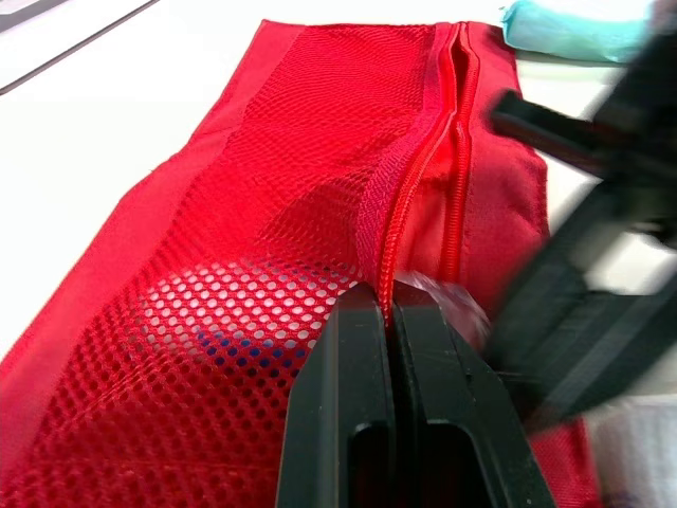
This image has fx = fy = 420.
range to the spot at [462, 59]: 22.6 cm
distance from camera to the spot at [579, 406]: 8.4 cm
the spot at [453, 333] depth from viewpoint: 7.1 cm
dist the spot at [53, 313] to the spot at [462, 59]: 22.8 cm
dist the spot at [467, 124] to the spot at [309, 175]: 7.7 cm
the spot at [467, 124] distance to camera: 18.6 cm
